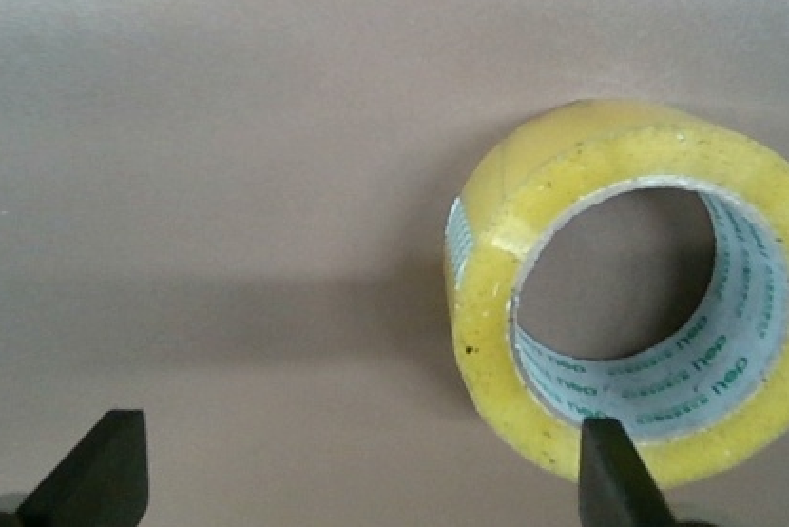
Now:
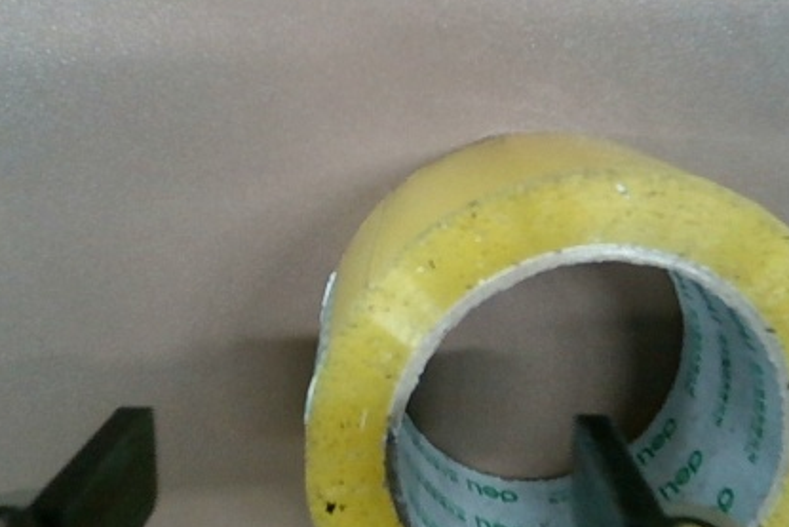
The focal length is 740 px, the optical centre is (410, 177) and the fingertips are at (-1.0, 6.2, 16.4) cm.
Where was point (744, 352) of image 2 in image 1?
[760, 260]
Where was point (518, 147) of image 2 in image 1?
[601, 108]
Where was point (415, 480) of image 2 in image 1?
[519, 343]
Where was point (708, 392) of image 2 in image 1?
[732, 294]
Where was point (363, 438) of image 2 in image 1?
[494, 302]
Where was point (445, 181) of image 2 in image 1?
[551, 130]
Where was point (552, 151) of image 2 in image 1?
[627, 111]
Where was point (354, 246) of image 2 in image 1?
[478, 176]
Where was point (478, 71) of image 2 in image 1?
[572, 51]
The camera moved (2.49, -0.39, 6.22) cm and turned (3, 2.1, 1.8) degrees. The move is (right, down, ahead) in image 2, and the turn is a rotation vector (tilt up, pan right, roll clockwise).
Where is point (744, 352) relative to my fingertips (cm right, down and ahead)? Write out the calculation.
In image 1: (760, 260)
Lens distortion: small
Corrected for the turn = (760, 260) rotated by (-3, -2.1, -1.8) degrees = (733, 287)
Shift in y = 287 - 352 = -65 px
Pixels from centre = 287 - 177 = 110 px
Depth = (focal length · move down - pixels from centre · move ahead) / shift = (740 · (-0.39) - 110 · 6.22) / (-65) = (-288.6 - 684.2) / (-65) = -972.8 / (-65) = 15.0 cm
Right of the camera = (x - centre x) · depth / focal length = (744 - 410) · 15.0 / 740 = 6.8 cm
Down from the camera = (y - centre y) · depth / focal length = (352 - 177) · 15.0 / 740 = 3.5 cm
Offset = (right, down, depth) - fingertips = (6.8, 3.5, 15.0) - (-1.0, 6.2, 16.4) = (7.8, -2.7, -1.4) cm
Between the fingers? no
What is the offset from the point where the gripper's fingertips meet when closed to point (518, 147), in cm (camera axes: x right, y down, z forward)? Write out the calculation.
In image 1: (601, 108)
Lens distortion: small
Corrected for the turn = (601, 108) rotated by (-3, -2.1, -1.8) degrees = (570, 142)
Shift in x = 570 - 518 = 52 px
Pixels from centre = 570 - 410 = 160 px
Depth = (focal length · move right - pixels from centre · move ahead) / shift = (740 · 2.49 - 160 · 6.22) / 52 = (1842.6 - 995.2) / 52 = 847.4 / 52 = 16.3 cm
Right of the camera = (x - centre x) · depth / focal length = (518 - 410) · 16.3 / 740 = 2.4 cm
Down from the camera = (y - centre y) · depth / focal length = (147 - 177) · 16.3 / 740 = -0.7 cm
Offset = (right, down, depth) - fingertips = (2.4, -0.7, 16.3) - (-1.0, 6.2, 16.4) = (3.4, -6.9, -0.1) cm
Between the fingers? no
